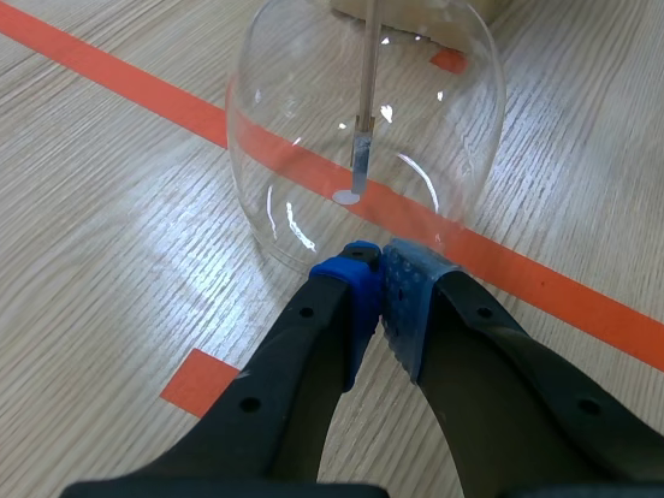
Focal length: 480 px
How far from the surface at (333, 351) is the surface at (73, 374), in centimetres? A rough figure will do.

Approx. 12 cm

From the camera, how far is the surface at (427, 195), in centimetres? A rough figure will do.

Approx. 21 cm

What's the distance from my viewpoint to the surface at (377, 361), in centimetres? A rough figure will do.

Approx. 17 cm

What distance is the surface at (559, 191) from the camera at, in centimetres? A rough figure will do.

Approx. 21 cm

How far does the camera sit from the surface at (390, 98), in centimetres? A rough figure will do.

Approx. 24 cm

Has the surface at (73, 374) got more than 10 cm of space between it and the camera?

Yes

